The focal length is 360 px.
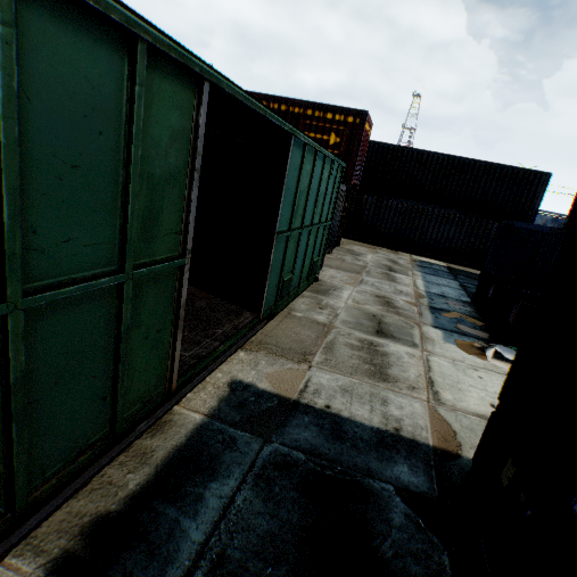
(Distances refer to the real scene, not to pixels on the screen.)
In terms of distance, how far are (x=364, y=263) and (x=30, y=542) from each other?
1439 cm

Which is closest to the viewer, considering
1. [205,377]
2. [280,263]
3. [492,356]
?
[205,377]

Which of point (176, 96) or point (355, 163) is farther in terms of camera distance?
point (355, 163)

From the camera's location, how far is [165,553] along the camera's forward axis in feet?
8.80

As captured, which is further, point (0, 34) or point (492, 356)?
point (492, 356)

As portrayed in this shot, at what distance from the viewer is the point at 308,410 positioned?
4.70 metres

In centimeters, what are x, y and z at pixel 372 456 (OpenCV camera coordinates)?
(97, 192, 405)

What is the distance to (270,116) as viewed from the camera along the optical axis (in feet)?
14.8

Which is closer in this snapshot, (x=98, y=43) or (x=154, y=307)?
(x=98, y=43)

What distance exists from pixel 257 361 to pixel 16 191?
167 inches

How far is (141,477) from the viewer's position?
329cm

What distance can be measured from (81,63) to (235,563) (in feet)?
11.3

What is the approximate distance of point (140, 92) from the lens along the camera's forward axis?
8.17 ft

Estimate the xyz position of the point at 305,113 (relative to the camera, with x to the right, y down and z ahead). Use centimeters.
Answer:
(79, -742, 1563)

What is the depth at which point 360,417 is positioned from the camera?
15.6 feet

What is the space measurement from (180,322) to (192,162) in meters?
1.56

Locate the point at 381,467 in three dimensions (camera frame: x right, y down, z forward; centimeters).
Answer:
(104, 197, 392)

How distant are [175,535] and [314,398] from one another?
8.24 feet

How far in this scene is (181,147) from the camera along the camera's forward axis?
3.14 metres

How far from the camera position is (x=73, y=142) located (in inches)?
85.7

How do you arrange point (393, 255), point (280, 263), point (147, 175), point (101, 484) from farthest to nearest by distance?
point (393, 255)
point (280, 263)
point (101, 484)
point (147, 175)

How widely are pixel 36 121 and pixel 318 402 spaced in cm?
418

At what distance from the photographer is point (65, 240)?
7.51ft
